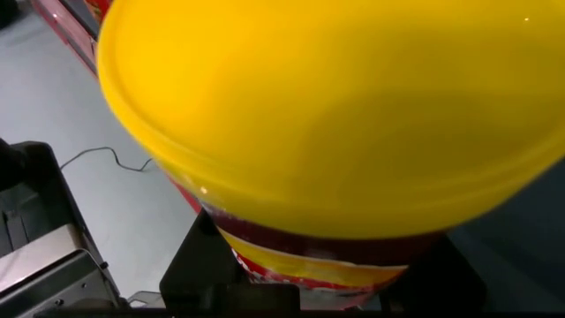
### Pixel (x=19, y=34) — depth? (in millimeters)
1949 millimeters.

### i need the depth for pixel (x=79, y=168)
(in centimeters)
144.2 centimeters.

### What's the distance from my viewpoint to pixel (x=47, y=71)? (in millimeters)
1745 millimeters.

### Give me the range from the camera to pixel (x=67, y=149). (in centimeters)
149.4 centimeters.

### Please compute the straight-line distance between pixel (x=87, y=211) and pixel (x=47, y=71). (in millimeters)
1025 millimeters.

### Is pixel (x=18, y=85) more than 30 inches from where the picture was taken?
Yes.

